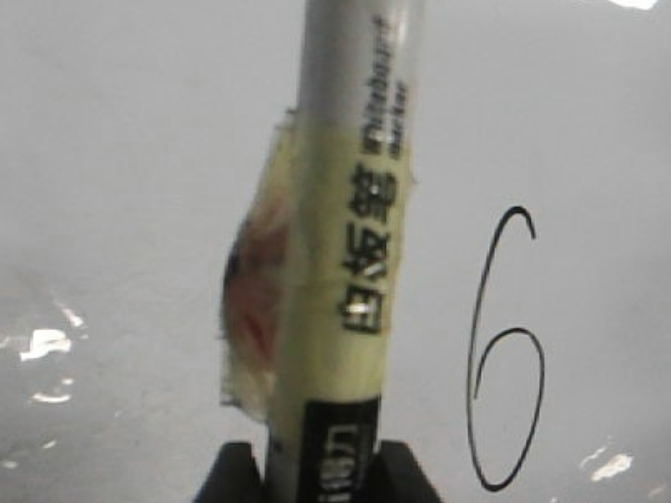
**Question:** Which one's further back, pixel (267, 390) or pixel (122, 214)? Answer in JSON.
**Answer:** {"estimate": "pixel (122, 214)"}

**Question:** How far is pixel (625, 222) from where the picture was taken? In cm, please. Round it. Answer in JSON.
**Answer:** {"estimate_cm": 31}

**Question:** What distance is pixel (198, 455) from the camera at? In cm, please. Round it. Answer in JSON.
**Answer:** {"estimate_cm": 20}

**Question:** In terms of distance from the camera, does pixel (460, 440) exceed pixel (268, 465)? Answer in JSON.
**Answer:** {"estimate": true}

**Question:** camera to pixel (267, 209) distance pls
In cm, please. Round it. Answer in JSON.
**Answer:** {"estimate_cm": 11}

